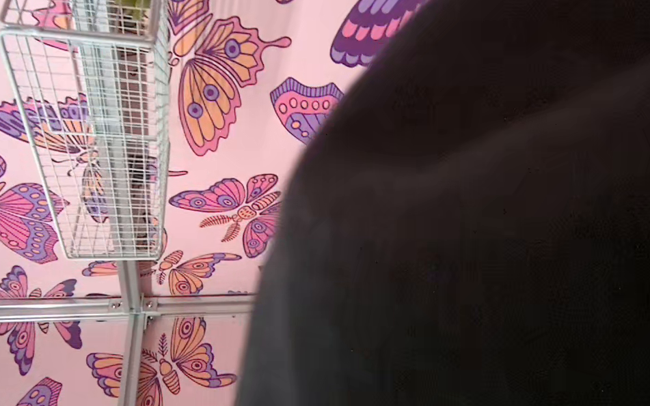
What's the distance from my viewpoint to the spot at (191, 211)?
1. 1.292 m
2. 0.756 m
2

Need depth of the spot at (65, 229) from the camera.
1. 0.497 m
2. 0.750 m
2

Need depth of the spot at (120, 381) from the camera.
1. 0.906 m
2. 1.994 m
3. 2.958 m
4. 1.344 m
1

